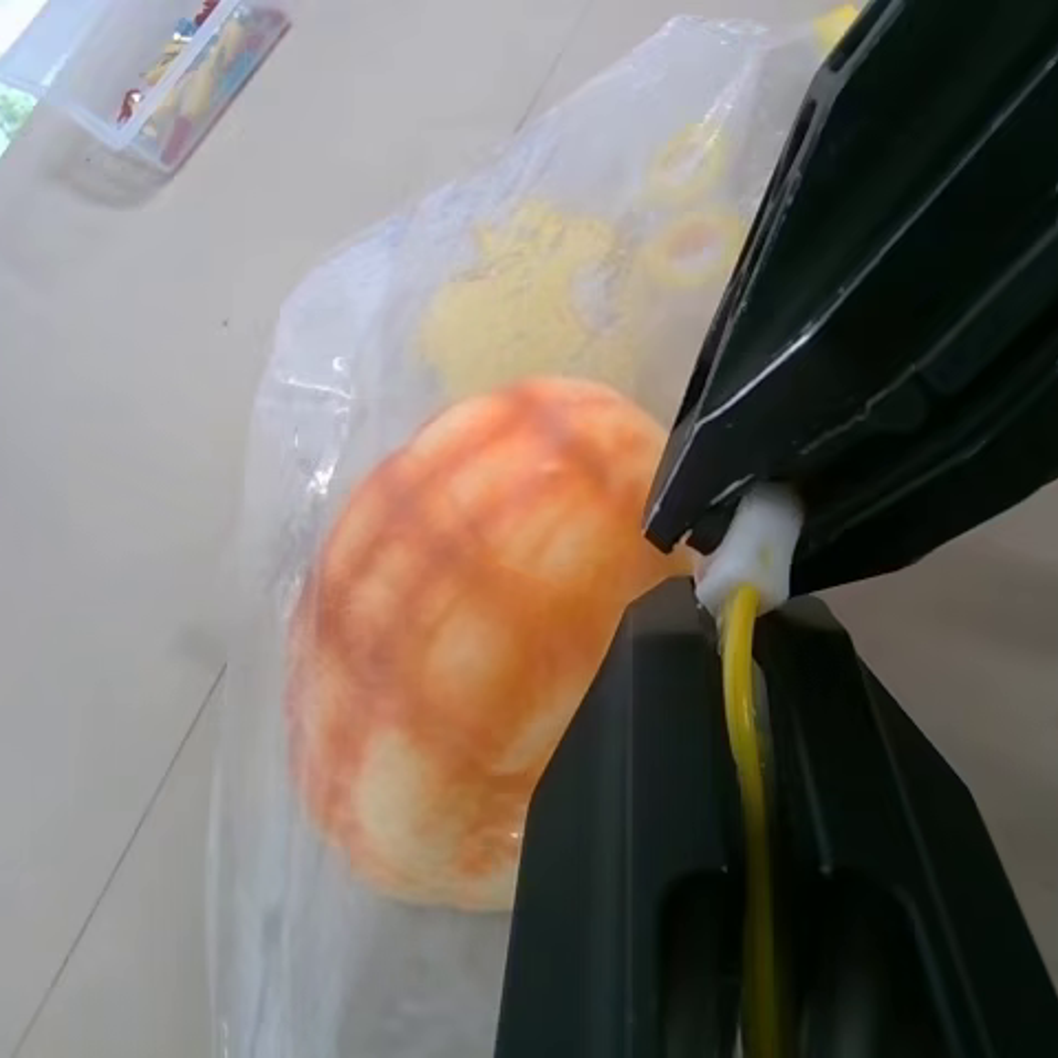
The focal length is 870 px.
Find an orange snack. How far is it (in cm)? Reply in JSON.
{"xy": [479, 618], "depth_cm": 12.1}
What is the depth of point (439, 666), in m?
0.123
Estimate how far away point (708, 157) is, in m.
0.180
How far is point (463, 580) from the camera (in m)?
0.123
